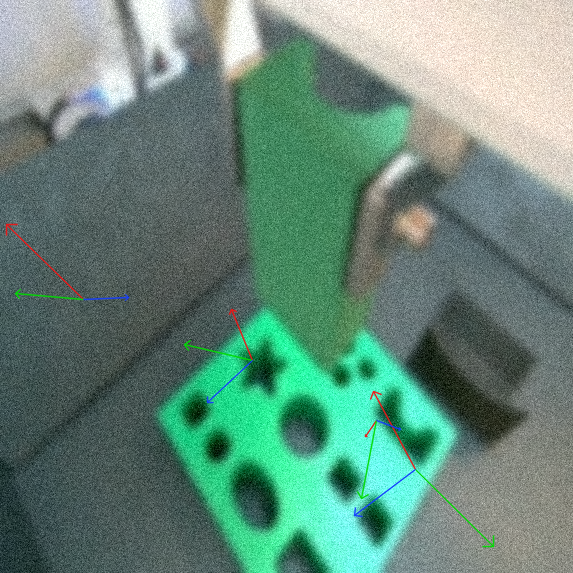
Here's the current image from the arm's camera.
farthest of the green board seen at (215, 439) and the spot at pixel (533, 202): spot at pixel (533, 202)
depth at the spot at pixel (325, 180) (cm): 11.9
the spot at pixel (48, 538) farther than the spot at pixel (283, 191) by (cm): 20.7
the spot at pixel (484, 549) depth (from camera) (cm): 36.7
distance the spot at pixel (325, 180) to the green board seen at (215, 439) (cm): 30.3
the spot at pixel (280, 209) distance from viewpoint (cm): 14.8
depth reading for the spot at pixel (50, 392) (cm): 40.1
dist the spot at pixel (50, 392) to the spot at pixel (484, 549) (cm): 49.7
